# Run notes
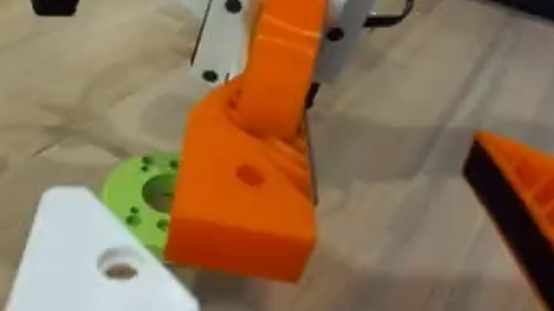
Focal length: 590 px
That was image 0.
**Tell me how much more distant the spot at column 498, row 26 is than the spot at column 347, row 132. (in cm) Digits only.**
21.9

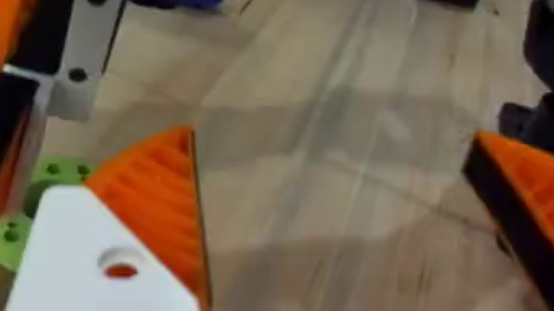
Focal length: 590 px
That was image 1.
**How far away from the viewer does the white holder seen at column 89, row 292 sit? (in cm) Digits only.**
10.0

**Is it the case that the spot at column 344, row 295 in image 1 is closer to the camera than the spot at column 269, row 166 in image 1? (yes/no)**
yes

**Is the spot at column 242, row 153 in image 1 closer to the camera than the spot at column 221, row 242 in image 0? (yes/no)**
no

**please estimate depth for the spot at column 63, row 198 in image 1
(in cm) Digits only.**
12.2

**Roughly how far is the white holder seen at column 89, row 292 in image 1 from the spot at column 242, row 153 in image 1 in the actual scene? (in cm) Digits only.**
36.0

